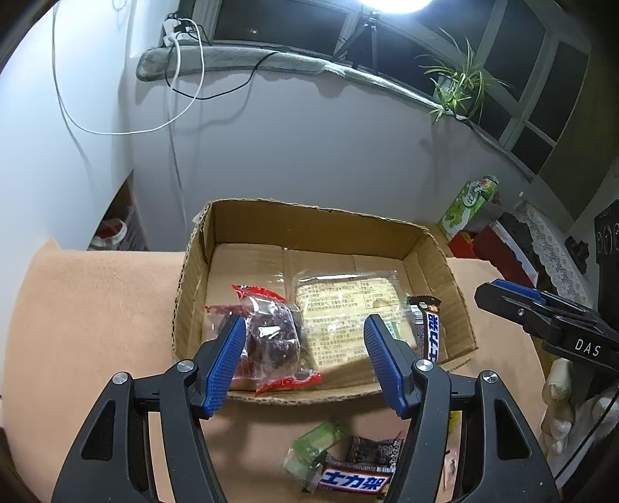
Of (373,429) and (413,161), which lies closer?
(373,429)

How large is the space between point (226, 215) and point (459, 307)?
25.8 cm

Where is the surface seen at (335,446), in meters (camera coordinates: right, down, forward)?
(0.026, 0.161, 0.153)

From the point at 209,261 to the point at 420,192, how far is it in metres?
0.754

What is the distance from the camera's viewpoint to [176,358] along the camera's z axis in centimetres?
11.8

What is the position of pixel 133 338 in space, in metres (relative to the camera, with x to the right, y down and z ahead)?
(-0.156, 0.074, 0.166)

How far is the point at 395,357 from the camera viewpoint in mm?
81

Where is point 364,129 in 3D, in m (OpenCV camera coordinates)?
(0.156, -0.332, 0.543)

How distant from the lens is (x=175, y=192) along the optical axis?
0.598 metres

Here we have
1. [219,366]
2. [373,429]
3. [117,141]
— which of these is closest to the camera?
[219,366]

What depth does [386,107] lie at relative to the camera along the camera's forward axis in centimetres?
49.6

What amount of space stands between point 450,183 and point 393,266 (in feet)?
2.150

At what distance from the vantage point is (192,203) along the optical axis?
2.091 ft

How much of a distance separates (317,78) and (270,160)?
0.247 meters

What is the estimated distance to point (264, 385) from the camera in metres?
0.134

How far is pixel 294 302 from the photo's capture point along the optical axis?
201 millimetres

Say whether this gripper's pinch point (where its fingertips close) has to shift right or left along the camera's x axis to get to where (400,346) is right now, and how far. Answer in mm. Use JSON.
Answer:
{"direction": "right", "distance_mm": 40}

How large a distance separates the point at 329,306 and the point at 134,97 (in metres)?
0.613

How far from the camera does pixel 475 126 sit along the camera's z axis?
0.533m

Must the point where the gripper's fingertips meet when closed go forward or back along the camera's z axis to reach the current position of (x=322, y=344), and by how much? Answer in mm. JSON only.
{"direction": "forward", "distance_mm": 48}

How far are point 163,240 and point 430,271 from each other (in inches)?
31.45

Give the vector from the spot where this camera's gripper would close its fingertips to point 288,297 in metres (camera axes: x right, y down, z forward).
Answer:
(-0.016, 0.006, 0.102)

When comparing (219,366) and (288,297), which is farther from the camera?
(288,297)

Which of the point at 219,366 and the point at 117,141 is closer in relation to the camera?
the point at 219,366

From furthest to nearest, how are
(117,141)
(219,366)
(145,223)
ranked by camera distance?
(145,223) > (117,141) > (219,366)

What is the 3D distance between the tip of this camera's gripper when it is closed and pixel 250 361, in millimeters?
48

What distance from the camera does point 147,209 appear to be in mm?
616
